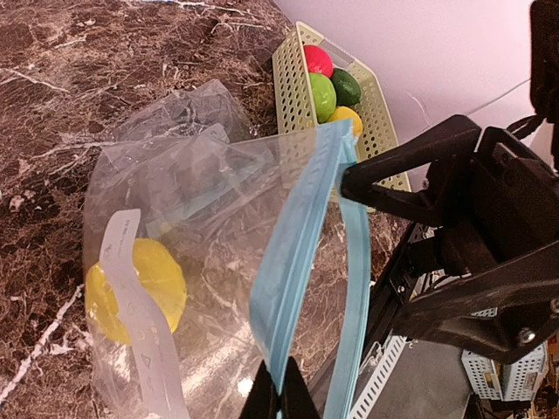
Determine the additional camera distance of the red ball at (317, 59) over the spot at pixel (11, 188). Around 23.7 cm, I think.
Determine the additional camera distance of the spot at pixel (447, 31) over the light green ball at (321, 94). Around 6.7 cm, I think.
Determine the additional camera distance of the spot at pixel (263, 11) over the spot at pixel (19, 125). Around 32.1 cm, I think.
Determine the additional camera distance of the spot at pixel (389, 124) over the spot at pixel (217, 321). Around 23.0 cm, I think.
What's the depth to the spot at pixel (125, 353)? Roughly 21.1 cm.
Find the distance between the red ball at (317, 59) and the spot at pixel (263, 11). They're about 22.2 cm apart.
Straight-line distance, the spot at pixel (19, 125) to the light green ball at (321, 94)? Approximately 37.6 cm.
